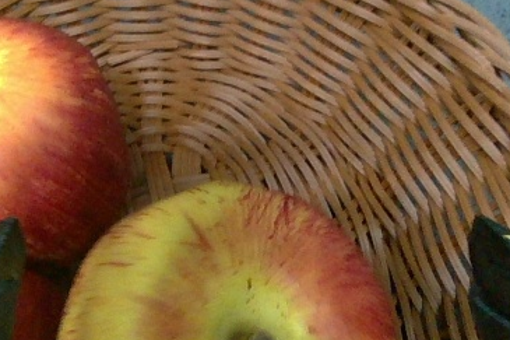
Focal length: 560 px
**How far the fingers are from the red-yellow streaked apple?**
0.025 meters

